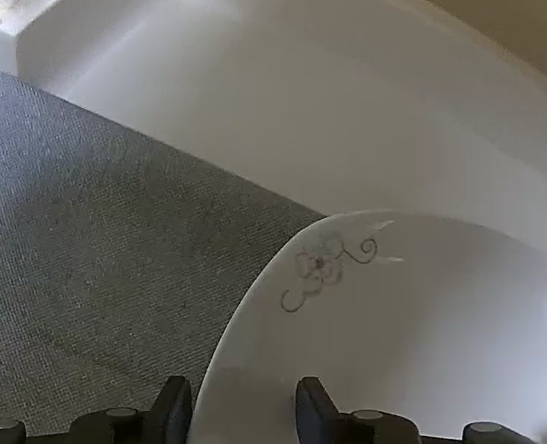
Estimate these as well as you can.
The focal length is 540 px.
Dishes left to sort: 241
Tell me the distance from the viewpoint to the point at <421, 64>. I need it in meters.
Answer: Close to 0.286 meters.
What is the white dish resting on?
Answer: A dark grey textured surface
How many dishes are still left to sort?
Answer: 241 dishes
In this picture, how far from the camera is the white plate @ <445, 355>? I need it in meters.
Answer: I'd say 0.187 meters.
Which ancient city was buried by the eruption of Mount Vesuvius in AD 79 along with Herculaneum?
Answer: The city of Pompeii was buried by that eruption.
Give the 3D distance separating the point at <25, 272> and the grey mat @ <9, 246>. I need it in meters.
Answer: Best guess: 0.012 meters.
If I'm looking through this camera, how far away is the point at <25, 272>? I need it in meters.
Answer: Somewhere near 0.178 meters.
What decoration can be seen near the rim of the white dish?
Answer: It has a grey flower with curling tendrils.
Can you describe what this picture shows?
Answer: A white dish with a floral design sits on a dark grey textured surface beside a pale raised edge, with black gripper fingers at the bottom of the view.
